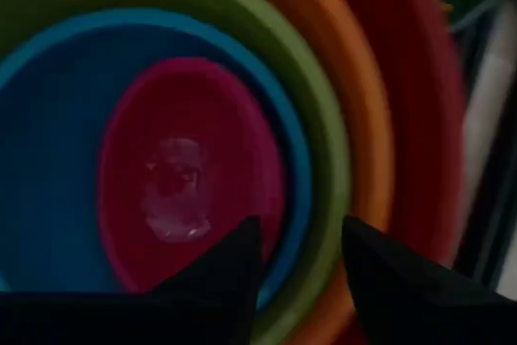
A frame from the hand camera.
Up/down (gripper camera) from the tool axis to the blue bowl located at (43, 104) - up
gripper lateral delta to the blue bowl - 12 centimeters left
the blue bowl along-axis offset from fingertips - 6 centimeters
